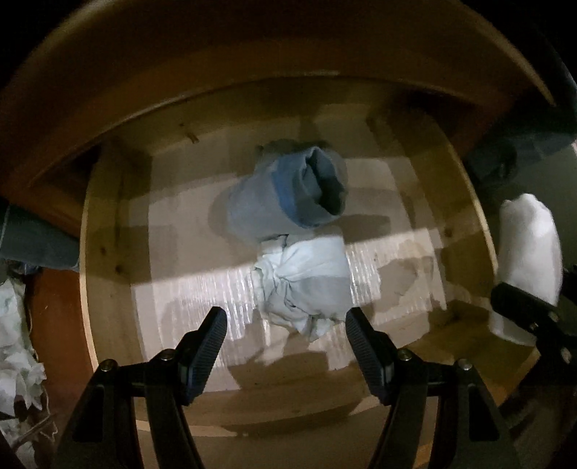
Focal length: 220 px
Seen from the camera, pixel (218, 77) lies at a depth of 0.076 metres.
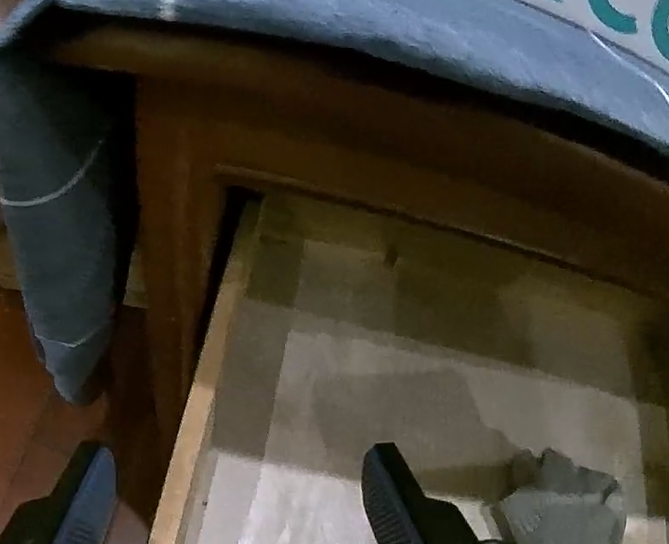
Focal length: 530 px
Seen from the camera, pixel (50, 388) lies at a depth of 0.500 metres.
